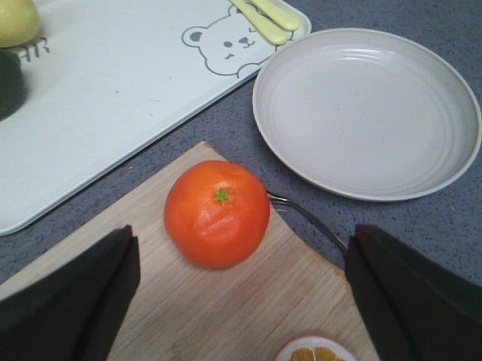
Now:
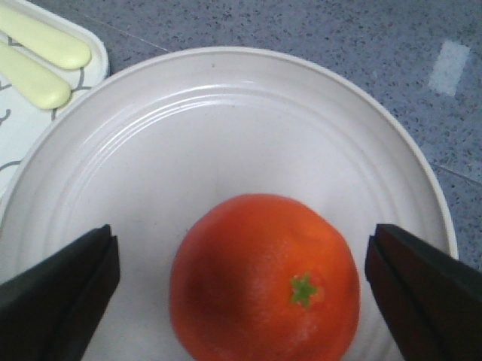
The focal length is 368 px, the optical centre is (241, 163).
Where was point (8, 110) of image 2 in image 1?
[253, 41]
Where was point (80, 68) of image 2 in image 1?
[292, 31]
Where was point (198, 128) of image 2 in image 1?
[351, 69]
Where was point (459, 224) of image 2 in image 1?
out of view
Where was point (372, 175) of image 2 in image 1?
[443, 109]
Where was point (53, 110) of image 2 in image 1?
[276, 45]
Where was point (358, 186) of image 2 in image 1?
[434, 113]
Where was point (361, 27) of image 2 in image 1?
[453, 46]
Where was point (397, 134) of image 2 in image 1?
[462, 88]
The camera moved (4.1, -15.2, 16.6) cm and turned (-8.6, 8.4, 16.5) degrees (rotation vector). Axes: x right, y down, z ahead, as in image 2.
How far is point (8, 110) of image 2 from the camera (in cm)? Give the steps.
In image 1: (253, 41)
Lens distortion: small
With the camera's turn undone = (253, 41) rotated by (8.6, -8.4, -16.5) degrees = (152, -16)
Shift in x = 152 - 8 = 144 px
Pixels from centre = 152 - 241 = -89 px
Depth = (focal length × move right - pixels from centre × move ahead) / shift = (368 × 4.1 - (-89) × 16.6) / 144 = (1508.8 - (-1477.4)) / 144 = 2986.2 / 144 = 20.7 cm
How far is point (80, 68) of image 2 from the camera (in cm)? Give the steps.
In image 1: (292, 31)
Lens distortion: small
With the camera's turn undone = (292, 31) rotated by (8.6, -8.4, -16.5) degrees = (190, -36)
Shift in x = 190 - 80 = 110 px
Pixels from centre = 190 - 241 = -51 px
Depth = (focal length × move right - pixels from centre × move ahead) / shift = (368 × 4.1 - (-51) × 16.6) / 110 = (1508.8 - (-846.6)) / 110 = 2355.4 / 110 = 21.4 cm
